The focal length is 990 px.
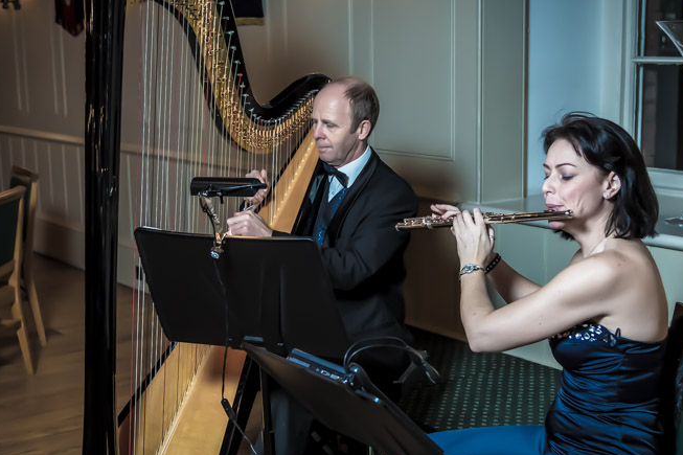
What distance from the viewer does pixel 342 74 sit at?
410 centimetres

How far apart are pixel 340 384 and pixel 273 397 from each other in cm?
108

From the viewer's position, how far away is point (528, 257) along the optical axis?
340 centimetres

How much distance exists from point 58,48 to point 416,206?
4246mm

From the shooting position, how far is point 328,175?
2.82 metres

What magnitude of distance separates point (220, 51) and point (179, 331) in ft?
2.59

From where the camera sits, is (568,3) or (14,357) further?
(14,357)

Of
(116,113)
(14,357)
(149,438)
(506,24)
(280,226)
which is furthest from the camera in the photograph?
(14,357)

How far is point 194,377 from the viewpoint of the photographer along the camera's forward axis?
2.66m

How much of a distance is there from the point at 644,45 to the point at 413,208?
139cm

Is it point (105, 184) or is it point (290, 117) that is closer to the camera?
point (105, 184)

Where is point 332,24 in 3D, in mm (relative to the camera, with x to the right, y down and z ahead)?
(-39, -844, 4144)

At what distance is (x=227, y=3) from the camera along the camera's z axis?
8.08 ft

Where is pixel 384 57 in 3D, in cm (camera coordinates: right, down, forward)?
(17, -67, 391)

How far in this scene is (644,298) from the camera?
1.88 meters

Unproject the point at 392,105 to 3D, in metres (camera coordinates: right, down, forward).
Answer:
(0.20, -0.48, 3.90)

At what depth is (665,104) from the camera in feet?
11.7

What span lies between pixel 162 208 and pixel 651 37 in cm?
237

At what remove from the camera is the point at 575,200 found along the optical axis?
1952 millimetres

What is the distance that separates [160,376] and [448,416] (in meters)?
0.83

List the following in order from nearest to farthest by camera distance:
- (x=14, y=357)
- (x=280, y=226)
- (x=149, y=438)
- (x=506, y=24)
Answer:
1. (x=149, y=438)
2. (x=280, y=226)
3. (x=506, y=24)
4. (x=14, y=357)

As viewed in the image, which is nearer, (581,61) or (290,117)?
(290,117)

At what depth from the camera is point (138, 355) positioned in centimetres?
426
